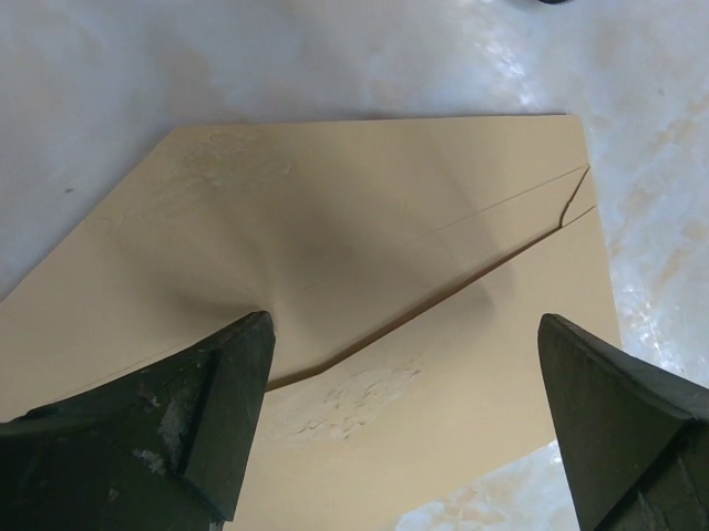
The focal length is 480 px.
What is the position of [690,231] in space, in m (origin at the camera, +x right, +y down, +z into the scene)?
(0.127, -0.013, 0.169)

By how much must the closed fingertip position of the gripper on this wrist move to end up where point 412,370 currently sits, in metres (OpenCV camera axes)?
(0.006, 0.018, 0.021)

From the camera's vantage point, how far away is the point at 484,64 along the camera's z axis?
13.7 cm

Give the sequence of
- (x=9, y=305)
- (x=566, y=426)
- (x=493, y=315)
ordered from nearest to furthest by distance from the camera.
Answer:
(x=566, y=426) → (x=9, y=305) → (x=493, y=315)

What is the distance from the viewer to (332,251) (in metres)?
0.149

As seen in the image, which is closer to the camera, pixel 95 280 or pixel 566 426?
pixel 566 426

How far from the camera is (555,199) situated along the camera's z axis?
0.154 metres

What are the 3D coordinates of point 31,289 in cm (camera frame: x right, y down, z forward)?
(-8.9, 0.7, 14.1)

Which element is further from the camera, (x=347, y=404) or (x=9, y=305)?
(x=347, y=404)

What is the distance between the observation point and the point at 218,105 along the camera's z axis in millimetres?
132

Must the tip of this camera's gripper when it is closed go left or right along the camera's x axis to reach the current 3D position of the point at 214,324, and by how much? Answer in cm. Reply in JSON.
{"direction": "left", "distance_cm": 5.7}

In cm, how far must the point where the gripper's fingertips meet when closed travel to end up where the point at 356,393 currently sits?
3.6

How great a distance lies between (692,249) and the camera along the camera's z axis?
17.2 centimetres

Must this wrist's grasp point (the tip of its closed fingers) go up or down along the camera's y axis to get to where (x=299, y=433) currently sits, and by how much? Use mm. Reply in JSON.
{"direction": "down", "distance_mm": 40}

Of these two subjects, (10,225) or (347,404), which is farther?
(347,404)

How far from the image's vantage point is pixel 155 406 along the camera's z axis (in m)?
0.085

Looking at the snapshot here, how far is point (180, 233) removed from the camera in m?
0.140

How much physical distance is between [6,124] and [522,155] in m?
0.141

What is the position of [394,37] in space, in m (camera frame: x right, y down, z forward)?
(0.011, -0.063, 0.131)

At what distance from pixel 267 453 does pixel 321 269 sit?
0.235ft

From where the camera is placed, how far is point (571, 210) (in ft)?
0.515

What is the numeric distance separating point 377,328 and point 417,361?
0.068 feet

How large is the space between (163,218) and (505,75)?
10.7cm

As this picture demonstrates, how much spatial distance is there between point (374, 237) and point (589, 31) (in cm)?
9.1

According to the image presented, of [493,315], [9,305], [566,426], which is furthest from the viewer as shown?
[493,315]

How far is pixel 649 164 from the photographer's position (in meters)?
0.156
